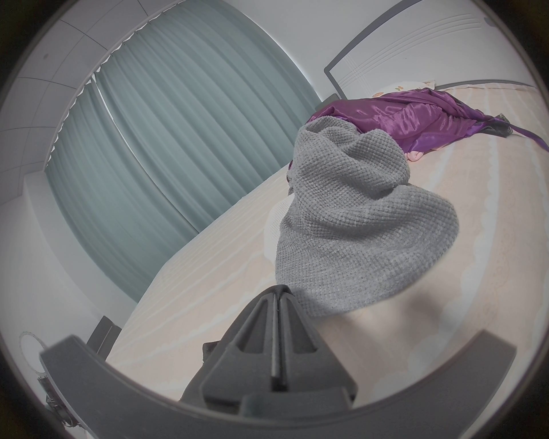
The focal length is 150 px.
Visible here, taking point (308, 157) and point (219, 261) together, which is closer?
point (308, 157)

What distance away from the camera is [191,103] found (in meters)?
0.96

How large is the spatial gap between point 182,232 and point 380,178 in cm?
158.1

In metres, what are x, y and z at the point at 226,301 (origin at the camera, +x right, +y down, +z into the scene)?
(-0.070, 0.119, 0.193)

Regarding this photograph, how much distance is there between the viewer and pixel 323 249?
4.23 inches

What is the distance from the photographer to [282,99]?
1128mm

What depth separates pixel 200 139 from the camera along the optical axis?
3.587 ft

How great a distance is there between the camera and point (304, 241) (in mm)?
121

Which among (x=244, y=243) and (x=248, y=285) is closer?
(x=248, y=285)

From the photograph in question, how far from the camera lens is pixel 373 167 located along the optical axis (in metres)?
0.10

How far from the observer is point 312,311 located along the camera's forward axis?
0.305 feet

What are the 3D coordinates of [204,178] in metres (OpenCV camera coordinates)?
(-0.612, -0.358, 1.207)

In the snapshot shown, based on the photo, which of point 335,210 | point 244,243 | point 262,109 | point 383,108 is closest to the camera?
point 335,210

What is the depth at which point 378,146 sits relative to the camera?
91 mm

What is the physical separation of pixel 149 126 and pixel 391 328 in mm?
1733

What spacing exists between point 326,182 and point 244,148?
4.167 ft

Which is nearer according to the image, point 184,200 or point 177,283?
point 177,283

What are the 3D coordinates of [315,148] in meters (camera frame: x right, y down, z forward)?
(0.032, -0.056, 0.107)

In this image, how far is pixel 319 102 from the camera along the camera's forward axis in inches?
47.47

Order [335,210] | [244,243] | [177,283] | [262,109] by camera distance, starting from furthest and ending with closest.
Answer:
[262,109], [177,283], [244,243], [335,210]

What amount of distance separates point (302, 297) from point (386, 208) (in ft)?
0.27

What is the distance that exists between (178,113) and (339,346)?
1594mm

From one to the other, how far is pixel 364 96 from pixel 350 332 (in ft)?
4.14
